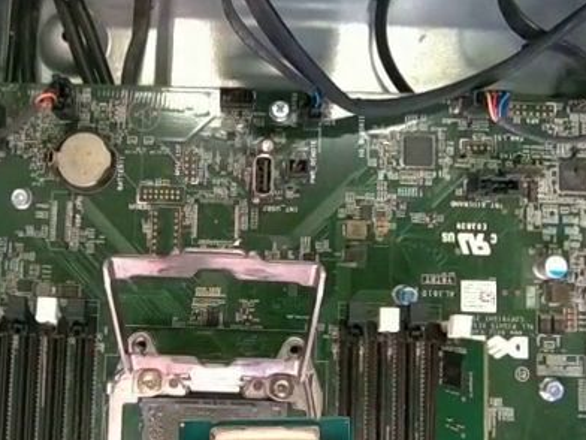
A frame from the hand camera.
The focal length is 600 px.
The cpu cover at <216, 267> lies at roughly 21.6 centimeters from the camera.
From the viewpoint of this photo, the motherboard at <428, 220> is 21.7 centimeters away.
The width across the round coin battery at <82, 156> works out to 2.3 centimeters.
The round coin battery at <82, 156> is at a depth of 21.4 centimeters.
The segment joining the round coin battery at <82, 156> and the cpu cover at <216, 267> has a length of 6.3 centimeters.
